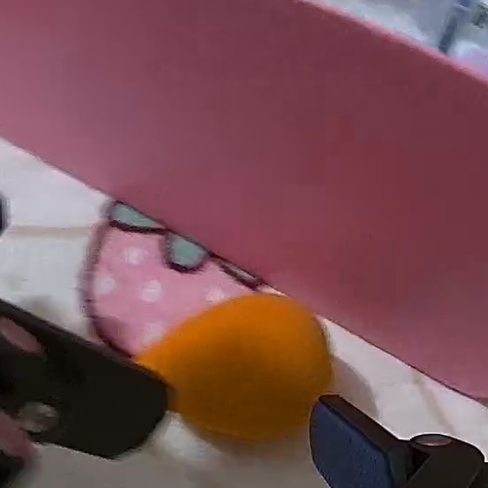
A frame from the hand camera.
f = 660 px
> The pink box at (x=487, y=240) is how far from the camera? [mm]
Approximately 135 mm.
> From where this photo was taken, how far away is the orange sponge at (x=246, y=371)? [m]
0.165 m, roughly.
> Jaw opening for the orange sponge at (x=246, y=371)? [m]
My estimate is 0.044 m.
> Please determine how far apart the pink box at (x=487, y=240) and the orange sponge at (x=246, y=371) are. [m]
Roughly 0.068 m in a straight line.
